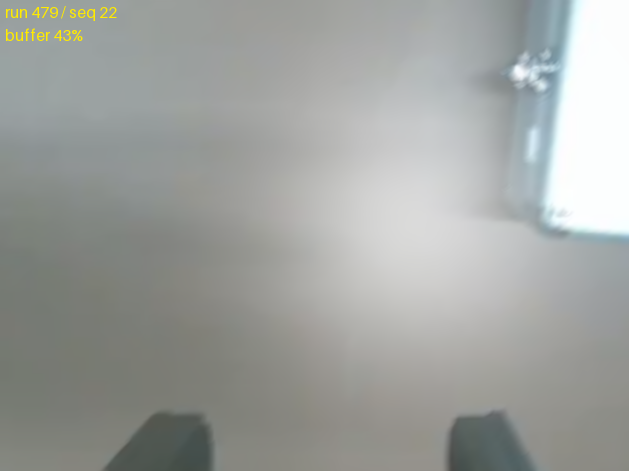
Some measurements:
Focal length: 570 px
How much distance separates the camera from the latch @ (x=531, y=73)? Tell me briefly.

45 cm.

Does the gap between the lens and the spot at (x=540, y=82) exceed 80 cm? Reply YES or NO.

NO

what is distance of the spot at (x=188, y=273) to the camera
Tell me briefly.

Roughly 64 cm from the viewpoint.

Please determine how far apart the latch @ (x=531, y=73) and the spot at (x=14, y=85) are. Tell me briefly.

Straight line: 53 cm.

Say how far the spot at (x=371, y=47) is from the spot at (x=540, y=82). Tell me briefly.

Close to 18 cm.

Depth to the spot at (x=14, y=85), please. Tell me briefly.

About 63 cm.

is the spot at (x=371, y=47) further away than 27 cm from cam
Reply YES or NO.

YES

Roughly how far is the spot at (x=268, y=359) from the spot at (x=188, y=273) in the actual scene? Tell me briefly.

roughly 13 cm

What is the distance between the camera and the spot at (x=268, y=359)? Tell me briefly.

Maybe 64 cm.

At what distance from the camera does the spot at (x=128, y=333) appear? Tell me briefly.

Depth: 67 cm.

